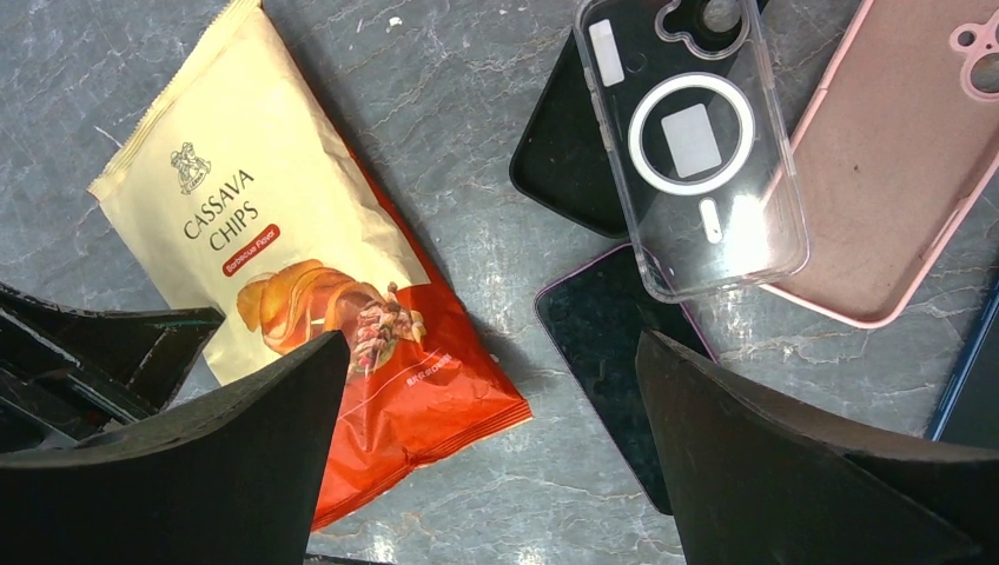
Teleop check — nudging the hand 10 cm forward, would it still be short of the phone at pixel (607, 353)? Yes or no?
no
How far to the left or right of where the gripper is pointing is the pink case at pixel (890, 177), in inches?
right by 7.1 in
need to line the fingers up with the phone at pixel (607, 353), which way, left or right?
right
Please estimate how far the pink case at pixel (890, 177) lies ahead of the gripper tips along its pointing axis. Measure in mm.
98 mm
